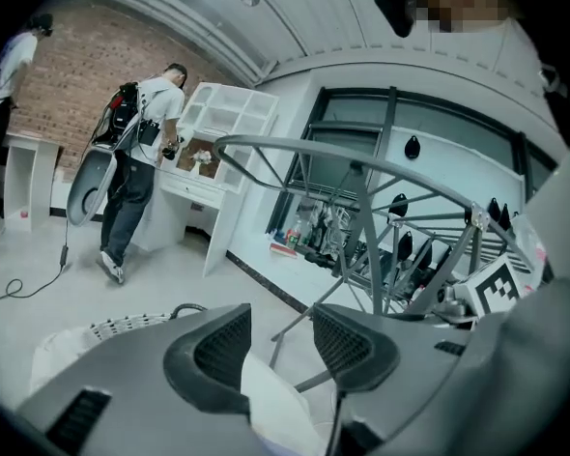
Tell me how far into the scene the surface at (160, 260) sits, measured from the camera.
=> 101.2 cm
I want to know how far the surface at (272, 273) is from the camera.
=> 129.2 cm
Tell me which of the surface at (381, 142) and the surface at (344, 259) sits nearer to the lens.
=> the surface at (344, 259)
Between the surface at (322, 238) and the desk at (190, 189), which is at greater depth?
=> the surface at (322, 238)
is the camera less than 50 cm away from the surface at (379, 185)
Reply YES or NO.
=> NO
